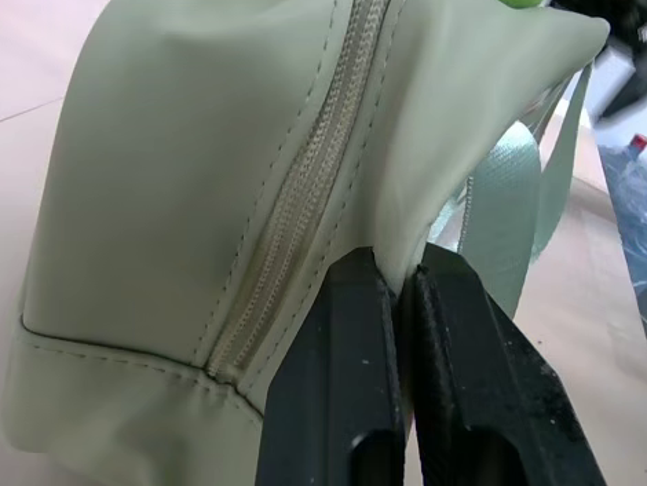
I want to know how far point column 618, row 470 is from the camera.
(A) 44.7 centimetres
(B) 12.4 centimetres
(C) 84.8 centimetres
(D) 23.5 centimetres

D

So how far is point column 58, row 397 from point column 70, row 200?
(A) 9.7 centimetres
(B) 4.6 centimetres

B

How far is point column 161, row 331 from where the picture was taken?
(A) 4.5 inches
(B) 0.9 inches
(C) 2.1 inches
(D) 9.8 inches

A

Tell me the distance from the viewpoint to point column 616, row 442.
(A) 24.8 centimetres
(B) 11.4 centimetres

A

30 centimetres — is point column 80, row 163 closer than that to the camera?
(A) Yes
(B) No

A

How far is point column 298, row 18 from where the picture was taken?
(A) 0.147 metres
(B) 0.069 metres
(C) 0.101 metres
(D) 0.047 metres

C

